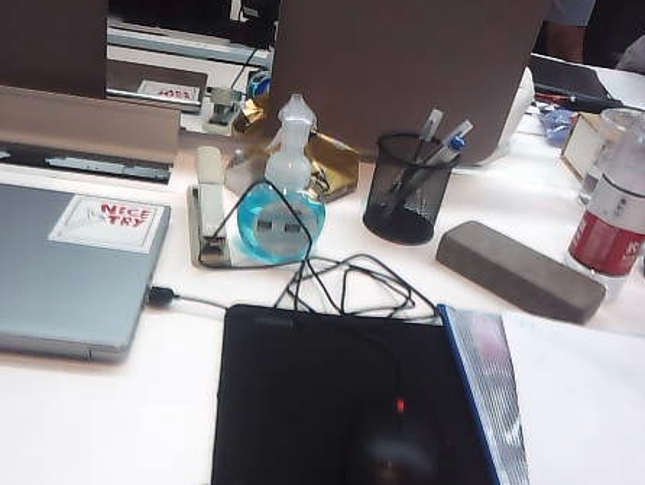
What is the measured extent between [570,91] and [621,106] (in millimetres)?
85

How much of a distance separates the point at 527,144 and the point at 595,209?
17.18 inches

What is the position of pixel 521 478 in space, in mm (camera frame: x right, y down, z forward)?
(136, 161, 456)

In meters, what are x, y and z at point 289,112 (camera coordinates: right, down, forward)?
(-0.030, -0.119, 0.602)

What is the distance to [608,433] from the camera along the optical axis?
20.11 inches

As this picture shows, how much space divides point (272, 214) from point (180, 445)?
9.91 inches

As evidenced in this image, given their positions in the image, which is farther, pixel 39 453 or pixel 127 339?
pixel 127 339

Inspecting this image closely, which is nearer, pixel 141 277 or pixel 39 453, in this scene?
pixel 39 453

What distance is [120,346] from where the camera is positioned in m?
0.484

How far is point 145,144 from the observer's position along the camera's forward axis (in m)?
0.811

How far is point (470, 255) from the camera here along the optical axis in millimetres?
687

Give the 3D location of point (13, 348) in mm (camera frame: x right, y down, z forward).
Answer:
(-231, 79, 479)

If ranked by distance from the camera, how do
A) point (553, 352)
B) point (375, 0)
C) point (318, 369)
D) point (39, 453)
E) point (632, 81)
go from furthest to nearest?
point (632, 81) → point (375, 0) → point (553, 352) → point (318, 369) → point (39, 453)

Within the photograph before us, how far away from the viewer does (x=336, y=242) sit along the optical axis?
2.339 ft

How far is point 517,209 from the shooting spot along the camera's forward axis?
86.9cm

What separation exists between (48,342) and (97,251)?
0.121 metres

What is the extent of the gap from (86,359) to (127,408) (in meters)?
0.060

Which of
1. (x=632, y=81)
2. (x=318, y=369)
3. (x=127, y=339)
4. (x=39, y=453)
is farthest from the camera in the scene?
(x=632, y=81)

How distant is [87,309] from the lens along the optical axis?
1.669 feet

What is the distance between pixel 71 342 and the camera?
0.478m

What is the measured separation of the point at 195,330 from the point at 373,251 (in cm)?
24.2

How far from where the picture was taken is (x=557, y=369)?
55.8cm

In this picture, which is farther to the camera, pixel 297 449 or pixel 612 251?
pixel 612 251
